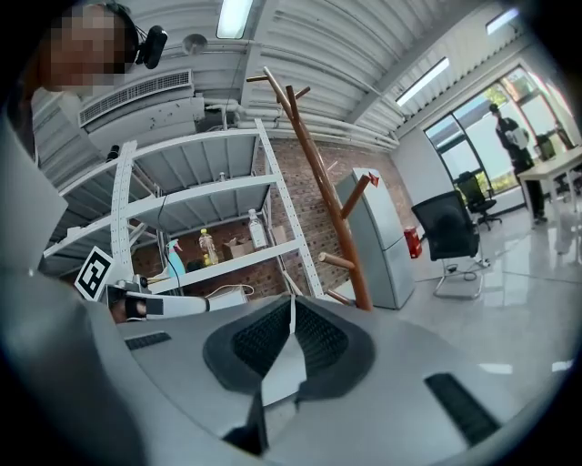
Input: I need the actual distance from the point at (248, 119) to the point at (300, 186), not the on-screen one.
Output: About 107.6 cm.
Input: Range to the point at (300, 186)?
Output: About 171.0 cm.
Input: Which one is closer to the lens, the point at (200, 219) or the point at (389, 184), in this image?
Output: The point at (200, 219).
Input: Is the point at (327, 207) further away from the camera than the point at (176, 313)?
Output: Yes.
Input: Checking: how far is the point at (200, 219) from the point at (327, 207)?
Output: About 107.7 cm.
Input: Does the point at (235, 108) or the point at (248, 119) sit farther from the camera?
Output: The point at (248, 119).
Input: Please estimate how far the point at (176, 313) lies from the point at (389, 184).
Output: About 362.1 cm.
